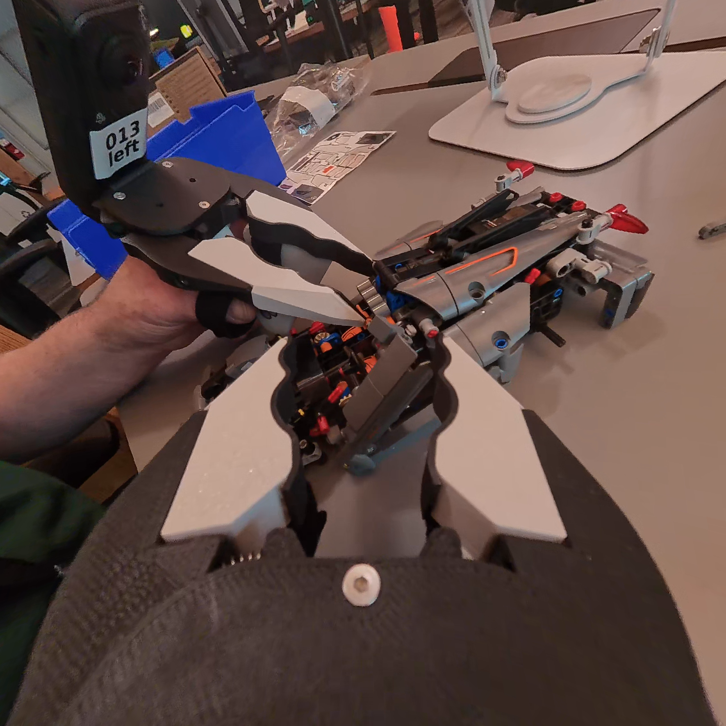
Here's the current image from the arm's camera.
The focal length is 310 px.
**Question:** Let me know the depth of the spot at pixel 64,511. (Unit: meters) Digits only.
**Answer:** 0.205

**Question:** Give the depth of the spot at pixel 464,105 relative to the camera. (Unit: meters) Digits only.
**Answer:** 0.386

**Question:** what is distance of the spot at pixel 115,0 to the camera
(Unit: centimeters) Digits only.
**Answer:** 12.5

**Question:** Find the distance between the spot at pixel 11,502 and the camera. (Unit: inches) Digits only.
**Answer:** 7.5

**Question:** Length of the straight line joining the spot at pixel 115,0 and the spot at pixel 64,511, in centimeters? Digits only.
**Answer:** 26.9

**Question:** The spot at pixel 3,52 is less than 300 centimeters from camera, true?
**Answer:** no

